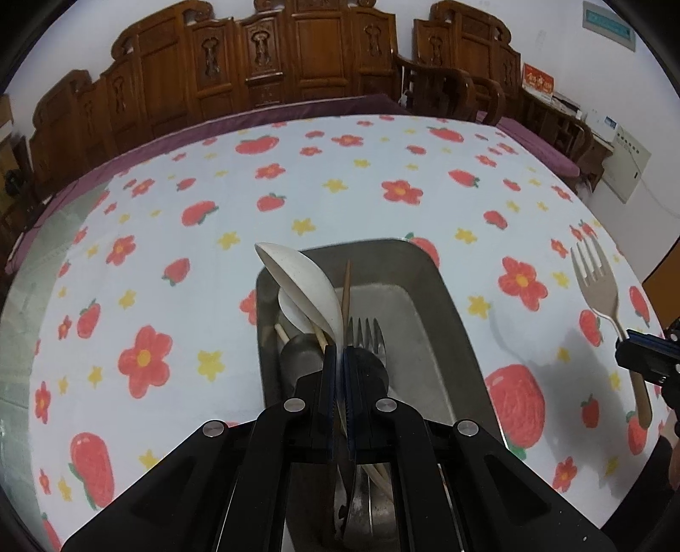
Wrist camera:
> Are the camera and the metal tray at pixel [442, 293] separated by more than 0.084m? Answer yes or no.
Yes
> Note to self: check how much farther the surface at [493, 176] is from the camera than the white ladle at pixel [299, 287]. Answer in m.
0.240m, approximately.
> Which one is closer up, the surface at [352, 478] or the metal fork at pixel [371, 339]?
The surface at [352, 478] is closer to the camera.
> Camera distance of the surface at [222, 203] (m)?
That's 0.301m.
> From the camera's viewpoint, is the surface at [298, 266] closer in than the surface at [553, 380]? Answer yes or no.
Yes
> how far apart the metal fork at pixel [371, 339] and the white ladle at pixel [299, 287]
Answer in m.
It comes to 0.095m.
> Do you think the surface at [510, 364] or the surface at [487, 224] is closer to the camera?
I'd say the surface at [510, 364].
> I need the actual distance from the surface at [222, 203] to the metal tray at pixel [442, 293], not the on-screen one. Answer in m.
The distance is about 0.283m.
